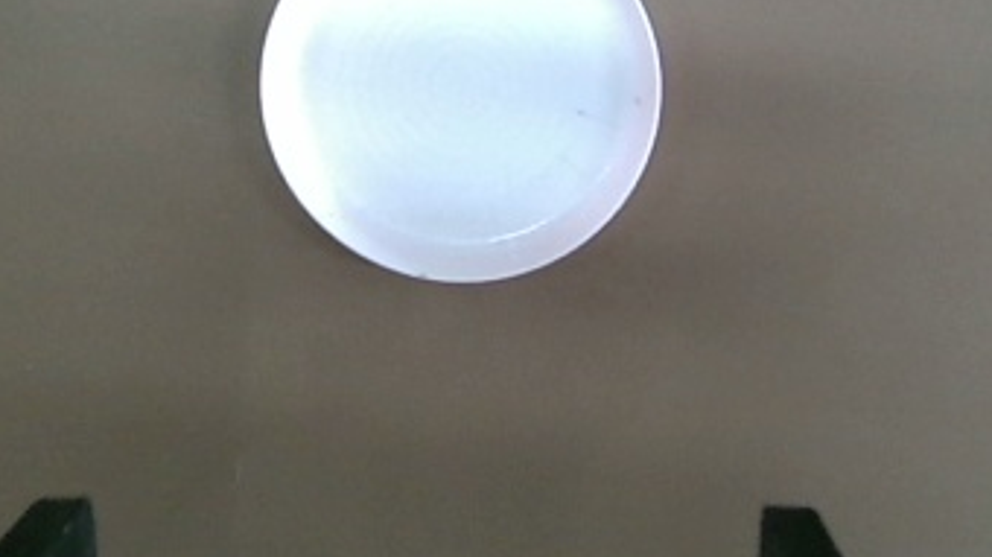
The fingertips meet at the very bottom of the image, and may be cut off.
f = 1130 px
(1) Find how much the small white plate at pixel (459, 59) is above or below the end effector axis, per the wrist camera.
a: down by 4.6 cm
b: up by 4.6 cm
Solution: b
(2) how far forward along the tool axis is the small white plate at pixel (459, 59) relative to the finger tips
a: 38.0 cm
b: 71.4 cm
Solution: a
